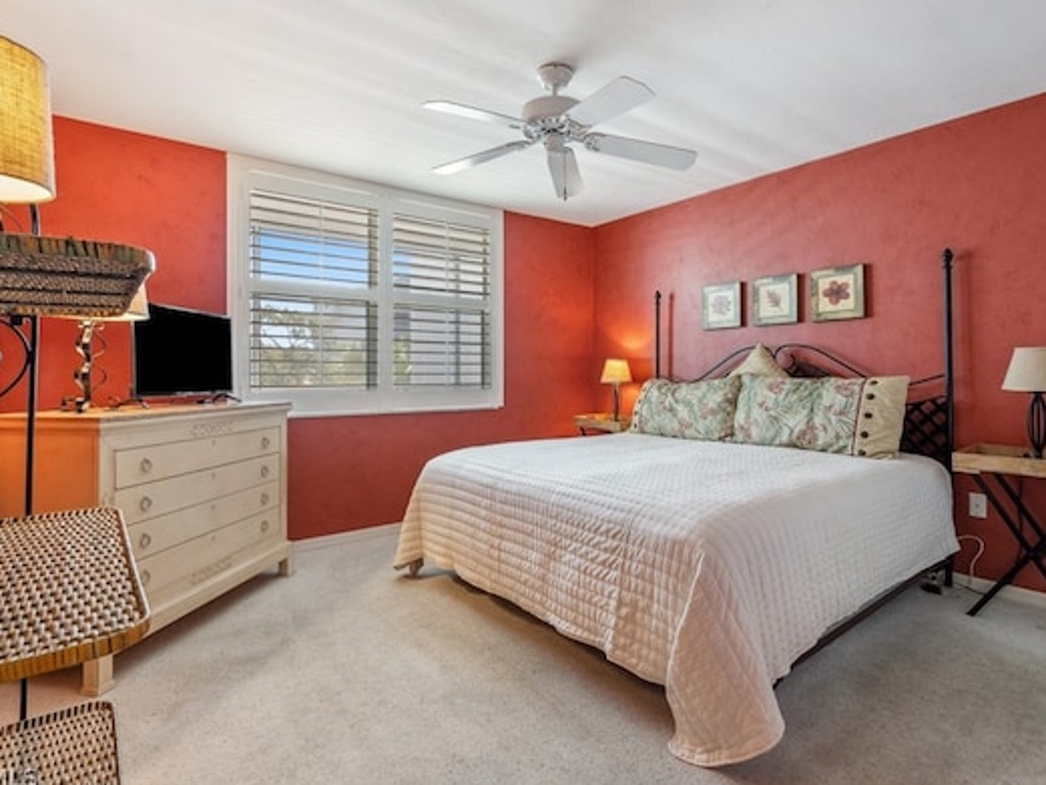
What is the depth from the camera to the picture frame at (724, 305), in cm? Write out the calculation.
Edges: (721, 283), (721, 329)
True span parallel to the image plane ≈ 34.3 cm
Span in pixels = 329 - 283 = 46 px
Focal length ≈ 570 px
Depth = focal length × true span / span in pixels = 570 × 34.3 / 46 = 425.0 cm
